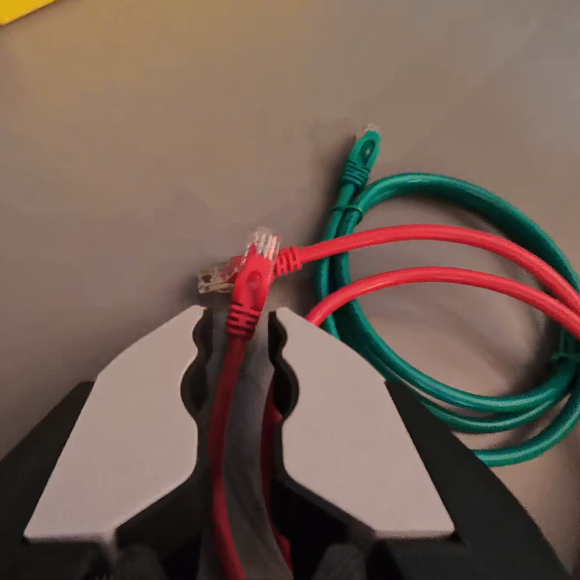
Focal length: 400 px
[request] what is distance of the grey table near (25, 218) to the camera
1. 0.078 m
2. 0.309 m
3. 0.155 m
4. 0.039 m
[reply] 3
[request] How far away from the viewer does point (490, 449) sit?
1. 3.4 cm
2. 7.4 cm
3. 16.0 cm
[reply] 3
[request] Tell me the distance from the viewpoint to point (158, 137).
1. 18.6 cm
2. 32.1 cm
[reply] 1
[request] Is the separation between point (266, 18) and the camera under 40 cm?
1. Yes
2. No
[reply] 1
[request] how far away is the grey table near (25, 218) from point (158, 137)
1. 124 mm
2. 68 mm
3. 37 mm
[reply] 2
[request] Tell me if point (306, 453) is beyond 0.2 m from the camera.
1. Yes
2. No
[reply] 2
